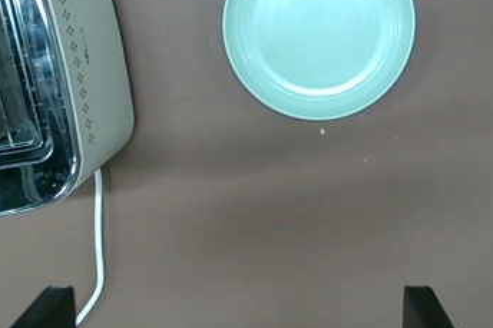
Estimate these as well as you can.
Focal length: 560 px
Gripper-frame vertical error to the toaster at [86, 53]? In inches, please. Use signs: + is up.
2.5
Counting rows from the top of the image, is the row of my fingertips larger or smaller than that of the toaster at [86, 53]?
larger
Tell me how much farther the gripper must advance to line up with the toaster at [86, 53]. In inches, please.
12.9
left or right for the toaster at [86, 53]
left
